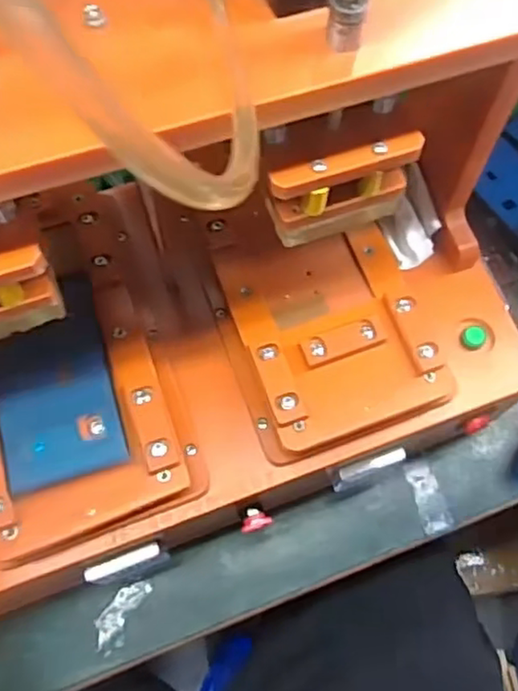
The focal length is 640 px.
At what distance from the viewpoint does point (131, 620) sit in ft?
1.661

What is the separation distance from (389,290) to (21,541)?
10.90 inches

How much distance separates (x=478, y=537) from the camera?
0.977 metres

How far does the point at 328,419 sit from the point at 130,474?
125 millimetres

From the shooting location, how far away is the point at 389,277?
1.437 feet

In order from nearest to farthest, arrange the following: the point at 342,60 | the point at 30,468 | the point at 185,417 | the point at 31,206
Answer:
the point at 342,60
the point at 31,206
the point at 30,468
the point at 185,417

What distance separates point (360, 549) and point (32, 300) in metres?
0.337

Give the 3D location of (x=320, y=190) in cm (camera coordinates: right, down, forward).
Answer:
(2.9, -7.2, 29.8)

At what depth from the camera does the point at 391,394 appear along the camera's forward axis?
1.346 feet

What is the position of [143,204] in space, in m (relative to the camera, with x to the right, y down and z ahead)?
(-0.081, -0.100, 0.461)

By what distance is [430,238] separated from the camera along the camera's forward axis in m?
0.471

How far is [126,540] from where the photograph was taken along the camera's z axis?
40.7cm

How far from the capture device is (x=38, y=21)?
10.02 inches

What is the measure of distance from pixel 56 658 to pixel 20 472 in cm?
19.2

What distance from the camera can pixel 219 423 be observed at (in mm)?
430

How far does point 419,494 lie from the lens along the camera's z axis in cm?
53.6

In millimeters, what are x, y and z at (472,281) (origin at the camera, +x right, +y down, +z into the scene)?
(158, -47, 466)

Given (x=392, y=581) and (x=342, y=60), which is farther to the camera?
(x=392, y=581)

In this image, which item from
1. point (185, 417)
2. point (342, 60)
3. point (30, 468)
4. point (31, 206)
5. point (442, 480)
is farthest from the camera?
point (442, 480)

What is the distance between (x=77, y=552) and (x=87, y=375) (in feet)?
0.357

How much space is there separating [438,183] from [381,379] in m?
0.153

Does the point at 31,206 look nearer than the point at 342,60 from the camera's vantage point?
No

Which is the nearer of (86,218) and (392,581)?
(86,218)
